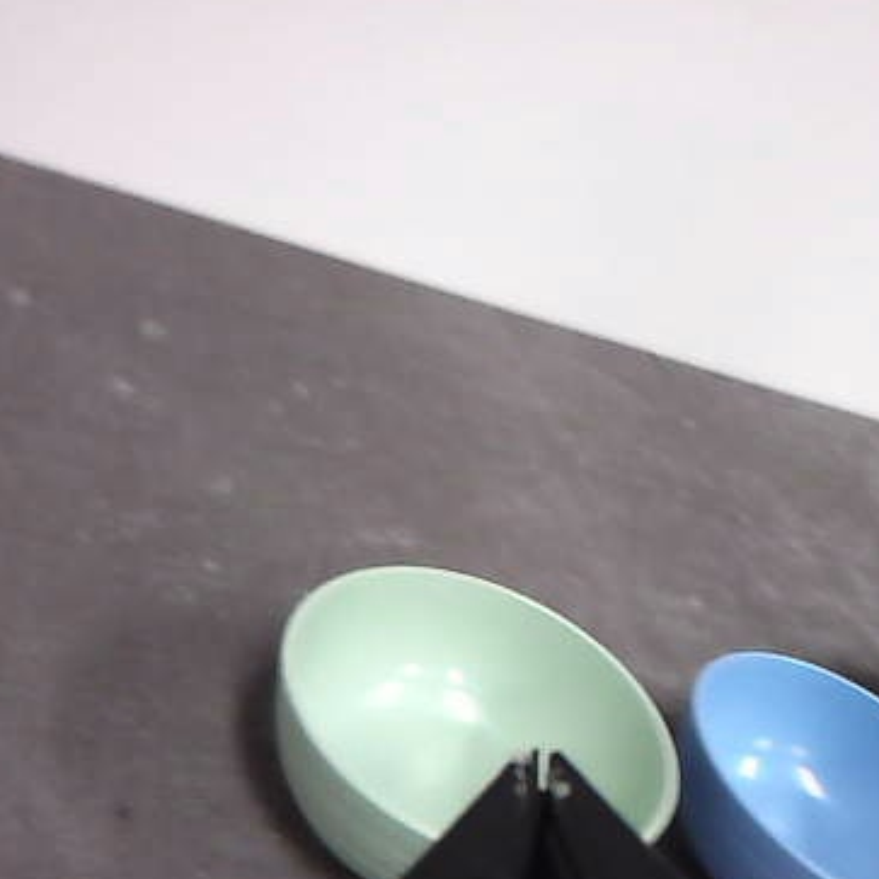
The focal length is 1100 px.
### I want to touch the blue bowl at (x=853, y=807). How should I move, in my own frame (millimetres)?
133 millimetres to the right / 187 millimetres down / 286 millimetres forward

